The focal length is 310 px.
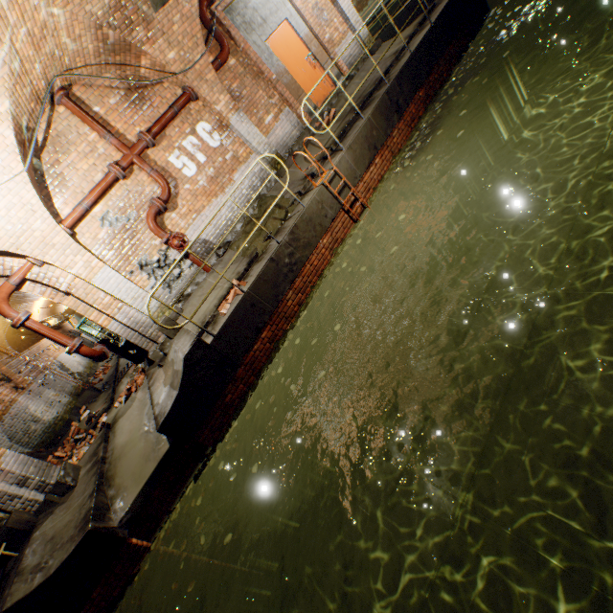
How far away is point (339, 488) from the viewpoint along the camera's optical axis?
715 centimetres

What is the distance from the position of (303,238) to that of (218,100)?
4.25m

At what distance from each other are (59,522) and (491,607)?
764 centimetres

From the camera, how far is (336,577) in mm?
6348

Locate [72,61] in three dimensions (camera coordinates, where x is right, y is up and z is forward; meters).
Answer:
(-4.32, 4.52, 5.66)

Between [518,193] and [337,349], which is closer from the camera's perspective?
[337,349]

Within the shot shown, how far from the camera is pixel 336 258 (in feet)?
23.0

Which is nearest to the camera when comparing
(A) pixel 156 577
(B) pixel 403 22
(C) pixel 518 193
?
(A) pixel 156 577

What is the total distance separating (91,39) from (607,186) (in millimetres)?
11609

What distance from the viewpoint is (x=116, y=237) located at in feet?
22.2

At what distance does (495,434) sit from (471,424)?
0.45 m

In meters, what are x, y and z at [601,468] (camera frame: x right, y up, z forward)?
(4.77, -2.63, 4.97)

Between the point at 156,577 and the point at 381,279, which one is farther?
the point at 381,279

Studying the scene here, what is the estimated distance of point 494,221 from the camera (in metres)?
8.90

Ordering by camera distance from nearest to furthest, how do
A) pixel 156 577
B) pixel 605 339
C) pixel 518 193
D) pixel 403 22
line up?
pixel 156 577
pixel 605 339
pixel 518 193
pixel 403 22

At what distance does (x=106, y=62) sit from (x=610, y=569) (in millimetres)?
11995

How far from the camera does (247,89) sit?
802 cm

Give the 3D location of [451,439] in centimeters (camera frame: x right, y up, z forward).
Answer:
(311, -285, 657)

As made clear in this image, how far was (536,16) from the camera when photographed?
1241cm

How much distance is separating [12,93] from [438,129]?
9.13 m

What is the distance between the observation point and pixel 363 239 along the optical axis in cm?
736

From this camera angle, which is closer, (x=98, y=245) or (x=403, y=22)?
(x=98, y=245)

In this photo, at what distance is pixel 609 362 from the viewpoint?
18.6 feet
